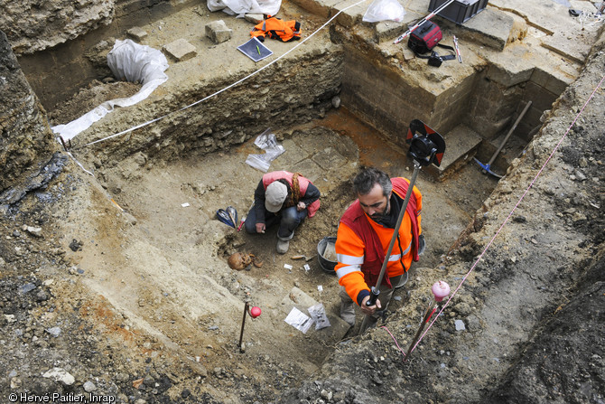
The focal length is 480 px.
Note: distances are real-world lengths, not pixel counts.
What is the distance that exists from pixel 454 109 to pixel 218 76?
133 inches

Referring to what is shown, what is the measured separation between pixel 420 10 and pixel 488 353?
5.43m

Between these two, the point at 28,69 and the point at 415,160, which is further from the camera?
the point at 28,69

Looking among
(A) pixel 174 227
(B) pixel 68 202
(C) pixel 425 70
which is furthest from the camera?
(C) pixel 425 70

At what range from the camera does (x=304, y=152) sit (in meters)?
7.20

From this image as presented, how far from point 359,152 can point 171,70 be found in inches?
117

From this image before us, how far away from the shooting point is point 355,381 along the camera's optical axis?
3.18 metres

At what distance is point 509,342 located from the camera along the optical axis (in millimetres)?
3316

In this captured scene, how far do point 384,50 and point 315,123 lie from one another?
1609 mm

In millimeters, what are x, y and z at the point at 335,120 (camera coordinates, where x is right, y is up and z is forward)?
(533, 1314, 7703)

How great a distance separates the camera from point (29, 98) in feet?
13.7

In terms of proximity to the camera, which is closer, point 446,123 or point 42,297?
point 42,297

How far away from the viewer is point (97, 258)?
13.3 feet

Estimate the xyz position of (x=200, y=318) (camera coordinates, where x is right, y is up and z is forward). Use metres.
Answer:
(-0.88, -1.00, 4.07)

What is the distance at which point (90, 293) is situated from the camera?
369 cm

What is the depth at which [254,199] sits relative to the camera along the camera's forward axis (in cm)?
630

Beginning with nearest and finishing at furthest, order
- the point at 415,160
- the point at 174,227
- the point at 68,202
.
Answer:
the point at 415,160 → the point at 68,202 → the point at 174,227

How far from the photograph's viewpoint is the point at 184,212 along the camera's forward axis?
560 cm

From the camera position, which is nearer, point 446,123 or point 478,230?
point 478,230

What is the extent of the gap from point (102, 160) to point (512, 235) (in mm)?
4388

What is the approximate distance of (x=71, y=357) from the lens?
126 inches

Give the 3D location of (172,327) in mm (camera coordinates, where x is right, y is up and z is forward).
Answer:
(-1047, -1007, 3822)

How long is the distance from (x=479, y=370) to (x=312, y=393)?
1.13 meters
